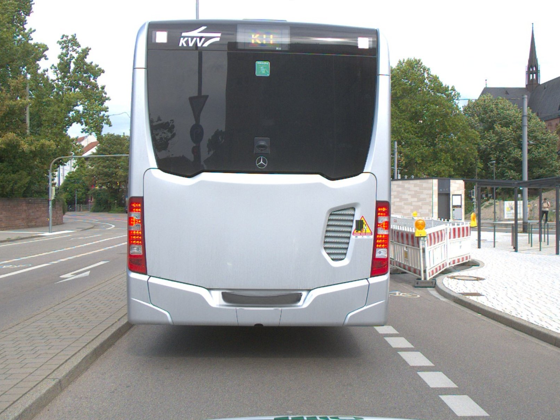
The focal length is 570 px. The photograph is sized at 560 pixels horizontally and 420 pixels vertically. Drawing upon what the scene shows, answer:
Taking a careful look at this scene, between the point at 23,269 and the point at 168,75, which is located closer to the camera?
the point at 168,75

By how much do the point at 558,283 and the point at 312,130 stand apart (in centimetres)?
832

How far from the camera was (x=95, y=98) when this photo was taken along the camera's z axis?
157 feet

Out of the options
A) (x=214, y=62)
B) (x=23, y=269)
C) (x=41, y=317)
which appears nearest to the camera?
(x=214, y=62)

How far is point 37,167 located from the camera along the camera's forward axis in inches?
1763

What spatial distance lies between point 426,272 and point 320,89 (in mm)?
9115

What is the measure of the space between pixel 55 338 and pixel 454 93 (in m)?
76.8

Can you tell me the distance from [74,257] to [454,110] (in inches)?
2530

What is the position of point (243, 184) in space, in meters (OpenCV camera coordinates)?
(-0.33, -0.22, 5.16)

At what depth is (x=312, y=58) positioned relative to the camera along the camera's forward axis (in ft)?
17.2

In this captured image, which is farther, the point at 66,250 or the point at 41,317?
the point at 66,250

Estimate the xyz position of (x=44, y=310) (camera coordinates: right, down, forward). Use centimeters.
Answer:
(-325, 133, 789)

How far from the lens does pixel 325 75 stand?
513 cm

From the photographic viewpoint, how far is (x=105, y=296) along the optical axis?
892cm

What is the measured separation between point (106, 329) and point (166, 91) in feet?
9.29

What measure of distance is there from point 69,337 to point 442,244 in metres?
8.90

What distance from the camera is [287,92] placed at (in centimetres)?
517

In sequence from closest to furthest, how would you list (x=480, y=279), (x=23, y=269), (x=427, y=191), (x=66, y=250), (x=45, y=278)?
(x=480, y=279) → (x=45, y=278) → (x=23, y=269) → (x=66, y=250) → (x=427, y=191)

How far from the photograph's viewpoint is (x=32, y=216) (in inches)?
1844

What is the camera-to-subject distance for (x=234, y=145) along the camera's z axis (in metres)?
5.15

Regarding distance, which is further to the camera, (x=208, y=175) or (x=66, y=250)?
(x=66, y=250)

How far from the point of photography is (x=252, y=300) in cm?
520

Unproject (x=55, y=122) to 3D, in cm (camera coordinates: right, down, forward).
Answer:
(-1898, -703, 4801)
